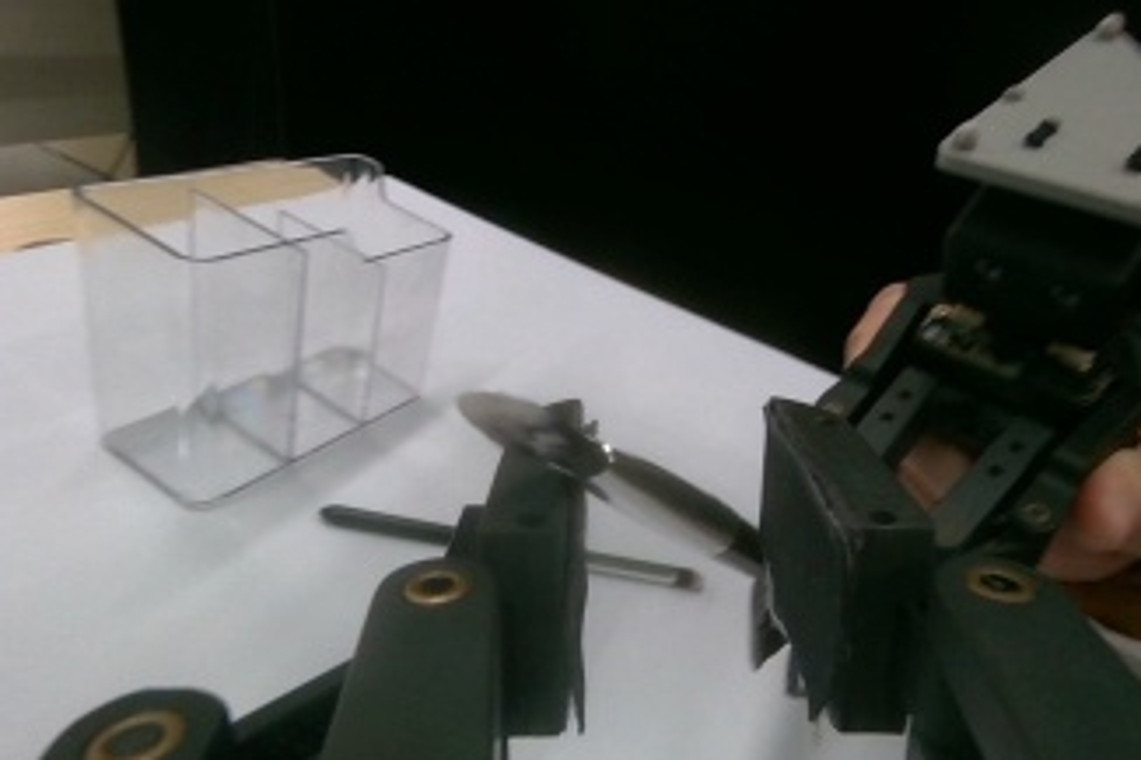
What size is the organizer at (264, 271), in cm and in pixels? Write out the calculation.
Real size ≈ 13.2 cm
Edges: (89, 353), (436, 308)
Size in pixels = √((436 - 89)² + (353 - 308)²) = 350 px
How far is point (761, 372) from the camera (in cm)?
50.6
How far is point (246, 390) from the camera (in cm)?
26.8
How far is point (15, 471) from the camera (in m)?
0.27
